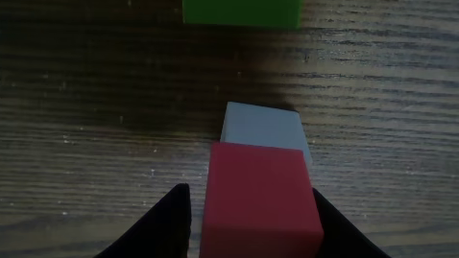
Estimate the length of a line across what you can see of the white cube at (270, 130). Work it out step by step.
Physical size ≈ 2.7 cm
Edges: (224, 116), (306, 141)
Size in pixels = sqrt((306 - 224)^2 + (141 - 116)^2) = 86 px
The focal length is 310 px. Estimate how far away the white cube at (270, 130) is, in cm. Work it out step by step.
Depth = focal length * physical size / size in pixels = 310 * 2.7 / 86 = 9.7 cm
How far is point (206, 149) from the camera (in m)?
0.119
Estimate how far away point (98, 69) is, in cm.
10.2
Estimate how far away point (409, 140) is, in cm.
11.9
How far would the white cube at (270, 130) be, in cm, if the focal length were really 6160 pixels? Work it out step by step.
Depth = focal length * physical size / size in pixels = 6160 * 2.7 / 86 = 193.4 cm
